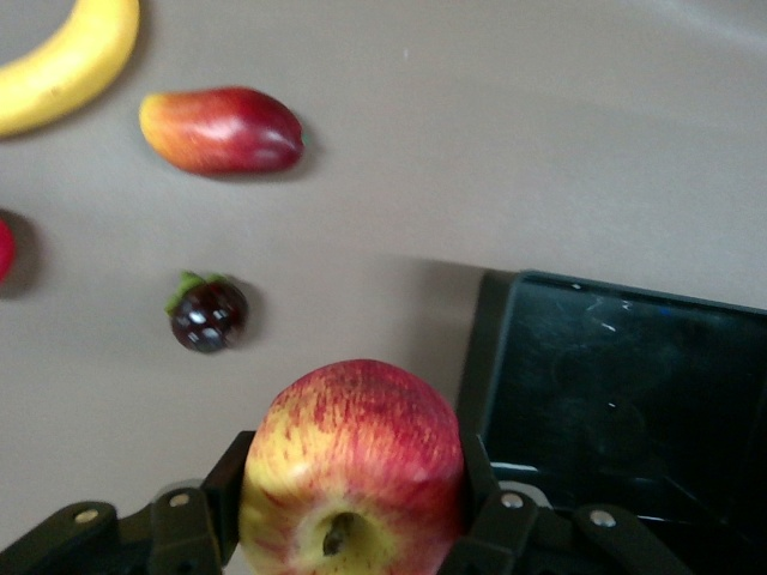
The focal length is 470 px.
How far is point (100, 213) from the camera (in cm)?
38.3
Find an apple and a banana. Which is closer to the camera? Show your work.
Apple: at (352, 484), depth ~ 11.4 cm
Banana: at (73, 66), depth ~ 33.3 cm
Comparison: 11.4 < 33.3
Answer: apple
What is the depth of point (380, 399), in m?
0.13
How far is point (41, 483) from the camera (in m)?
0.41
